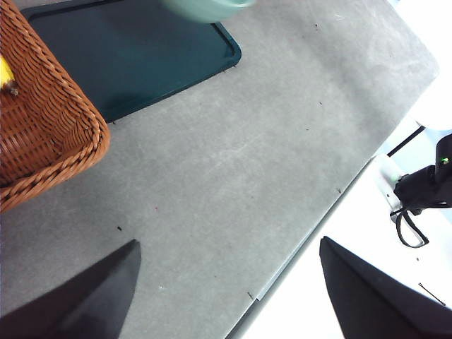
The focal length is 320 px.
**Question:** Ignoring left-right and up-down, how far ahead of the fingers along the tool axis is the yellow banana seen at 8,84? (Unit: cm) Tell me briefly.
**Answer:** About 19.1cm.

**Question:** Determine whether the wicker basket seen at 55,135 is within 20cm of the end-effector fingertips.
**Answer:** No

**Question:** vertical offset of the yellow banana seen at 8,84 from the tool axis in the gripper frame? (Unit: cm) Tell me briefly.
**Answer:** 4.2cm up in the wrist view.

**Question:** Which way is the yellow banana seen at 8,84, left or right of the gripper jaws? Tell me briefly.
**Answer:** Left, judging by the image.

